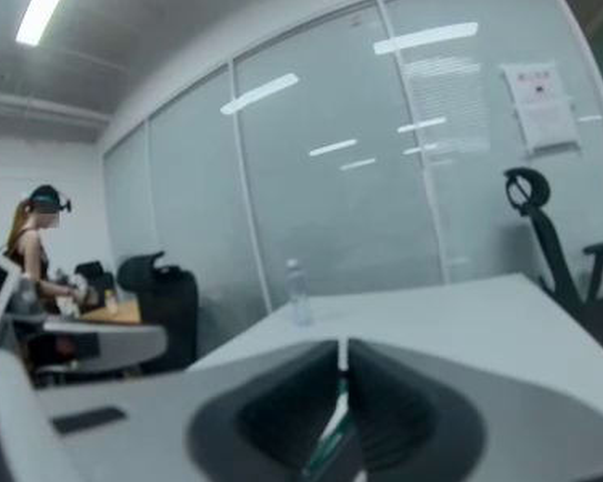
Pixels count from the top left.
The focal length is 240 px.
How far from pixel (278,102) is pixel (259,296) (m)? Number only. 1.269
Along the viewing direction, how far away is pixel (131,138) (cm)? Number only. 222.9
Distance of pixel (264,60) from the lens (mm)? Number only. 1397
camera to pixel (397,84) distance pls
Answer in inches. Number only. 41.3
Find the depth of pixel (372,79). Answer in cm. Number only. 110.7
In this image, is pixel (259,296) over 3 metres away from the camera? no
